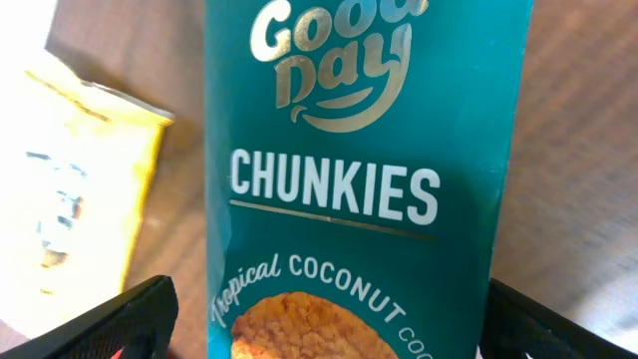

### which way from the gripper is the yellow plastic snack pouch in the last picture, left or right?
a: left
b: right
a

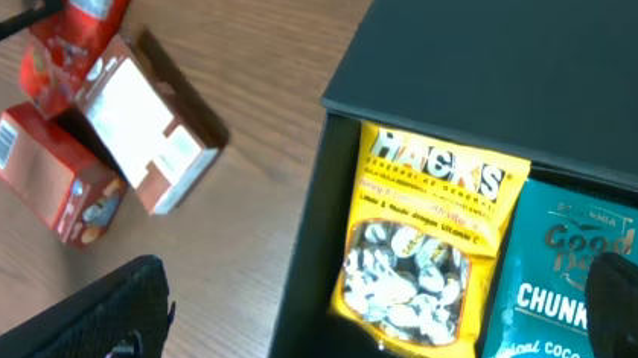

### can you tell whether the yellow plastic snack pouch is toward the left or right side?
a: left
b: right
b

